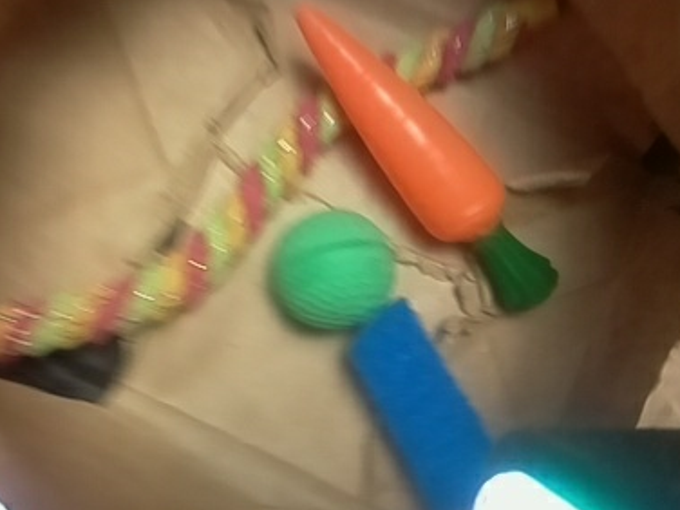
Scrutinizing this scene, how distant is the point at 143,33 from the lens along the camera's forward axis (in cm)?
23.1

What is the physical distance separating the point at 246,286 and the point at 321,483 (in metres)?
0.08

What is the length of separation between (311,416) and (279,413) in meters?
0.01

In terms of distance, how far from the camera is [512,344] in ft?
0.74

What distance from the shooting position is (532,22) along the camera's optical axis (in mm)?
225

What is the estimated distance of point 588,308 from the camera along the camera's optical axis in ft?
0.74

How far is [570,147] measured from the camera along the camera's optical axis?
23.0cm

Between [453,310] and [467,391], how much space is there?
29mm

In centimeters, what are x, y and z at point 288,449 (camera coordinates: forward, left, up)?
(21.5, 1.8, -7.0)

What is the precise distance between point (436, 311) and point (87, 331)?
127 millimetres

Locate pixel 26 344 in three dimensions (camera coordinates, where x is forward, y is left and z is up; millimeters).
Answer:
(197, 111, -32)

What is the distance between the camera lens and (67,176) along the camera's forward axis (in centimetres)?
21.8

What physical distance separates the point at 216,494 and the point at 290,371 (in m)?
0.05

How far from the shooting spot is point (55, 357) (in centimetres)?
20.5

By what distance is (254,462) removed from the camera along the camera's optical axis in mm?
213

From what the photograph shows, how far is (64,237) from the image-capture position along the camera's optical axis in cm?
21.5

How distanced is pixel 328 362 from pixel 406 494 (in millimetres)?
55

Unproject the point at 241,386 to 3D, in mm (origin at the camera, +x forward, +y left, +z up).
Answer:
(215, 35, -48)
